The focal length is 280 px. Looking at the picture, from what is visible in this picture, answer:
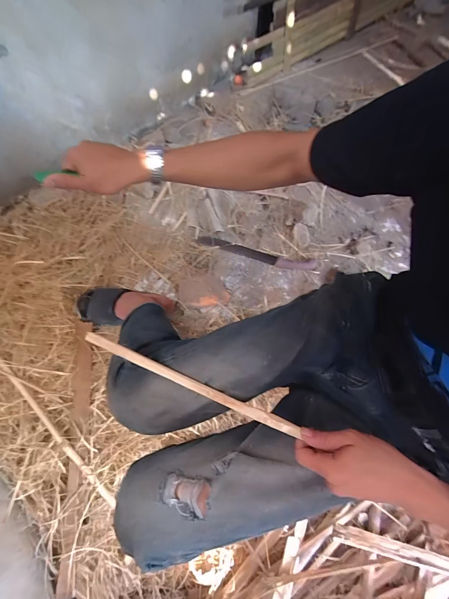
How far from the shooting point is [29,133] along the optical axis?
34.99 inches

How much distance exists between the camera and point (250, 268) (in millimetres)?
930

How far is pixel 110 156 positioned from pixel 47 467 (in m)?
0.781

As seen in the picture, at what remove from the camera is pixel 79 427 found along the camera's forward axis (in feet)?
2.505

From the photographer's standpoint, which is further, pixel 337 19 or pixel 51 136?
pixel 337 19

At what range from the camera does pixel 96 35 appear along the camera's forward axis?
822mm

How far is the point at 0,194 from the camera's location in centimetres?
95.2

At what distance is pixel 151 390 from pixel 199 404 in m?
0.067

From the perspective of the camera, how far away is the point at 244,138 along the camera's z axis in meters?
0.425

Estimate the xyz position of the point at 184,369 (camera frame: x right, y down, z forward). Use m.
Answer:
(-0.055, 0.096, 0.387)

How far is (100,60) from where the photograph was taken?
33.94 inches

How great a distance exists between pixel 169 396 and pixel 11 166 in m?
0.992

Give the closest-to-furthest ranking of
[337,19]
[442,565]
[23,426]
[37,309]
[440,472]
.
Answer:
[440,472], [442,565], [23,426], [37,309], [337,19]

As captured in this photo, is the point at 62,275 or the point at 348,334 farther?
the point at 62,275

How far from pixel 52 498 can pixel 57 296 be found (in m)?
0.539

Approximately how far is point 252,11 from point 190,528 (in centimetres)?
142.3

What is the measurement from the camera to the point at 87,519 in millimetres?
706

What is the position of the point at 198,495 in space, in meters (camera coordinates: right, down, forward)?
(-0.030, 0.225, 0.322)

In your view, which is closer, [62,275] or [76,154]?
[76,154]

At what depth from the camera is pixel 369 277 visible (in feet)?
1.636

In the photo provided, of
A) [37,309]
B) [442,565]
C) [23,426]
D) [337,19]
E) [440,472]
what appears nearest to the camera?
[440,472]

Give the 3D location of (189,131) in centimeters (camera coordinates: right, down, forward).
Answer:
(-13.8, -66.5, 111.2)

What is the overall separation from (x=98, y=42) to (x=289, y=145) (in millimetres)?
823
